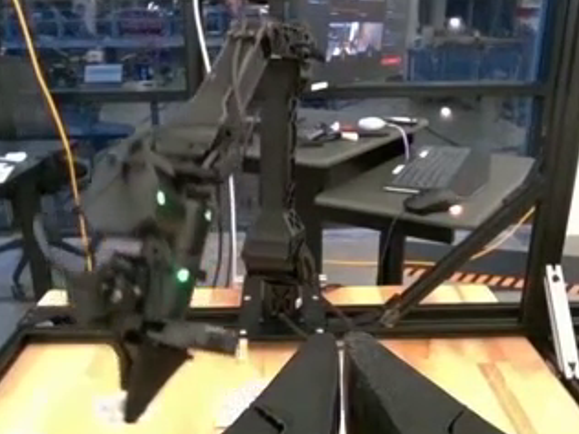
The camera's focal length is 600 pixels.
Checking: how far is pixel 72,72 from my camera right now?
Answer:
Close to 357.9 centimeters.
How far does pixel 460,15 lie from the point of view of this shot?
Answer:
366.3 centimeters.
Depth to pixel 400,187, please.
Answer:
Maybe 127.3 centimeters.
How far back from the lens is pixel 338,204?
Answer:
118.9 centimeters from the camera.
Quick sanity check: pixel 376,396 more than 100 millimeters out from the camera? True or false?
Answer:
false
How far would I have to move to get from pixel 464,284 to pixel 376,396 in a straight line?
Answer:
Looks like 89.4 centimeters.
